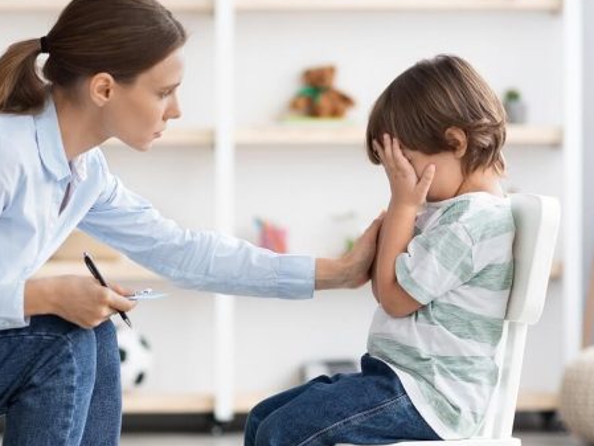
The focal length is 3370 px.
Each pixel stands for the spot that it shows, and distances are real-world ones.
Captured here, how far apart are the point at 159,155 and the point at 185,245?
5132mm

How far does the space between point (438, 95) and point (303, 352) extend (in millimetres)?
5468

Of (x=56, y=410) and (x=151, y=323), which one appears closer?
(x=56, y=410)

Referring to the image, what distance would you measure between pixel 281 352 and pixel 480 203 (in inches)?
217

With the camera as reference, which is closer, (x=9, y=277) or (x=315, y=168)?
(x=9, y=277)

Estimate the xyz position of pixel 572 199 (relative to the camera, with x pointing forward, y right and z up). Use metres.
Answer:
(9.53, 0.77, 0.07)

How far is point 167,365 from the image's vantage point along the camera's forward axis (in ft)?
32.5

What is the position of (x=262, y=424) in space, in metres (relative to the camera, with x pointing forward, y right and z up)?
(4.38, -0.04, -0.26)

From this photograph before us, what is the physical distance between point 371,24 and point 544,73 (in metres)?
0.53

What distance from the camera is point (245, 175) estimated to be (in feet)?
32.3

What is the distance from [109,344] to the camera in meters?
4.26

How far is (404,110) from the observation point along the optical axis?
4515 millimetres

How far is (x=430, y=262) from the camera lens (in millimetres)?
4336

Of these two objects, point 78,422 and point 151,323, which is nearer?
point 78,422

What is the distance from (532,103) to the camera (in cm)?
985

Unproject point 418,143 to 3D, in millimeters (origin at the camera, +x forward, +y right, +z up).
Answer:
(4530, 163, 106)

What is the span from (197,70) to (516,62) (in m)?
0.93

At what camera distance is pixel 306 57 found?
9.85m

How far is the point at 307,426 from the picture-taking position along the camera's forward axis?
4.26 meters

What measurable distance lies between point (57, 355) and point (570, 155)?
5548 mm

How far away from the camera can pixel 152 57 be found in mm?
4239
